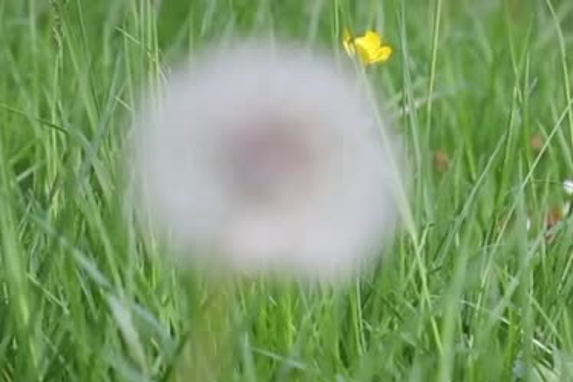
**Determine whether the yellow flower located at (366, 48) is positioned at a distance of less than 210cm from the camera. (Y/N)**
Y

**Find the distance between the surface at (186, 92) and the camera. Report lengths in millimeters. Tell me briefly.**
The surface at (186, 92) is at a depth of 563mm.

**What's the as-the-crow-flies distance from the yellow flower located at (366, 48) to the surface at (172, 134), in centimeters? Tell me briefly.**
The distance from the yellow flower located at (366, 48) to the surface at (172, 134) is 49.9cm.

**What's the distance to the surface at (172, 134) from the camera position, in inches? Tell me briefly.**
Measured from the camera, the surface at (172, 134) is 22.2in away.

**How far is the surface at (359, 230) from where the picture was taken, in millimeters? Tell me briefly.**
The distance from the camera to the surface at (359, 230) is 573mm.

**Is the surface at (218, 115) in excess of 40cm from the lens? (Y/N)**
Y

